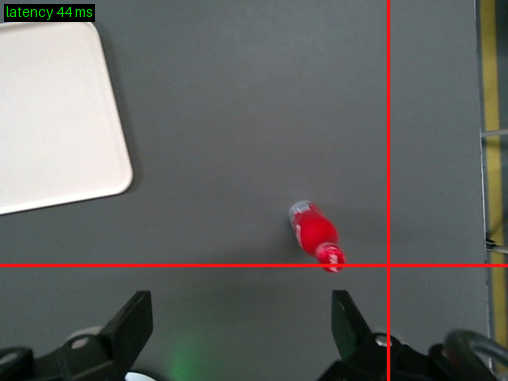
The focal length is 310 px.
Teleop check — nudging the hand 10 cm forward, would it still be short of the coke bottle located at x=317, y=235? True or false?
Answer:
True.
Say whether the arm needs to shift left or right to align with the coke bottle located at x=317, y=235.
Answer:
Right.
